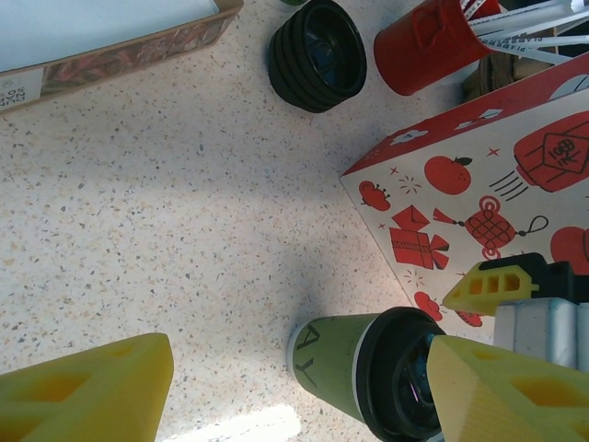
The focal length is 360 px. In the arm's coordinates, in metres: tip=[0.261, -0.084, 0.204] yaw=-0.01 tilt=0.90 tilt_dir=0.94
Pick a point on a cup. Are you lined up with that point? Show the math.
Cup: at (361, 363)
Going straight down, the gripper lands at: (134, 318)
Error right in the picture ≈ 0.112 m
Error up in the picture ≈ -0.025 m
Picture right, in the arm's axes = (cos(yaw), sin(yaw)) = (cos(-0.01), sin(-0.01)) = (1.000, -0.010)
Picture up, in the arm's axes = (-sin(yaw), cos(yaw)) = (0.010, 1.000)
Move = error right · picture right + error up · picture up = 0.112 · (1.000, -0.010) + (-0.025) · (0.010, 1.000) = (0.112, -0.026) m
Target = tip + move = (0.261, -0.084) + (0.112, -0.026) = (0.373, -0.110) m
Length of the move = √(0.112² + (-0.026)²) = 0.115 m
Lined up (within 0.02 m)? 0.115 ≥ 0.02, so no
